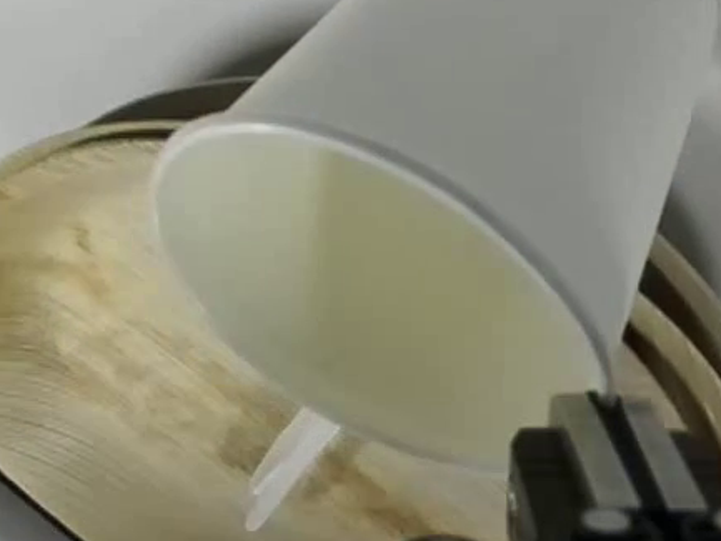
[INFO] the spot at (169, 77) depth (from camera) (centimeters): 31.1
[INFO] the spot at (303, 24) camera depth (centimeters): 27.8
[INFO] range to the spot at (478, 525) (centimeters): 35.7
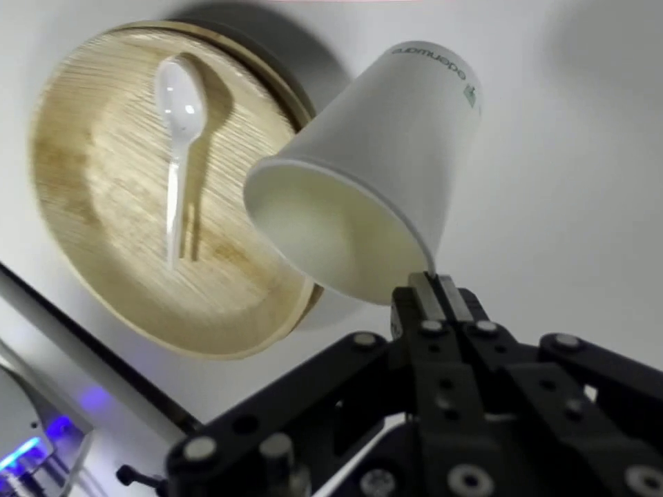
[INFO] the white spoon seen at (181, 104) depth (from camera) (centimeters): 32.2
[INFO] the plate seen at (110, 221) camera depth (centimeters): 39.8
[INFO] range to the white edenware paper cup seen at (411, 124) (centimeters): 17.0
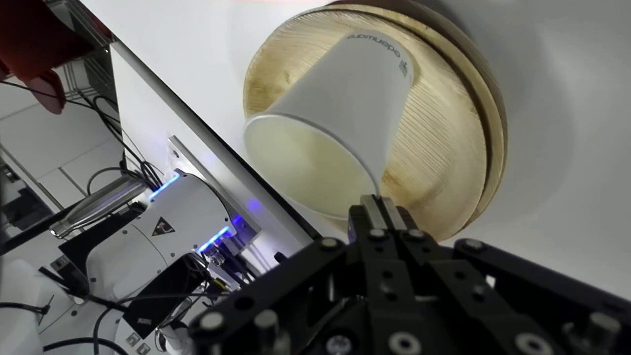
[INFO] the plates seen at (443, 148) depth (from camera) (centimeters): 28.9
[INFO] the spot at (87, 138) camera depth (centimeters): 272.5
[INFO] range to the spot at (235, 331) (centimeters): 8.1
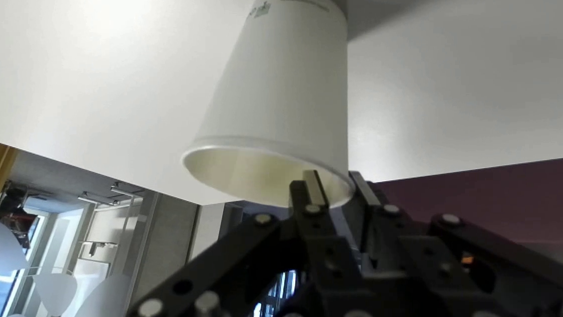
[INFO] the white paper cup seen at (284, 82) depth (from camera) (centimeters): 14.0
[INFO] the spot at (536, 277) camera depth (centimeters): 9.6
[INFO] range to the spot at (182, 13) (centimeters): 19.0
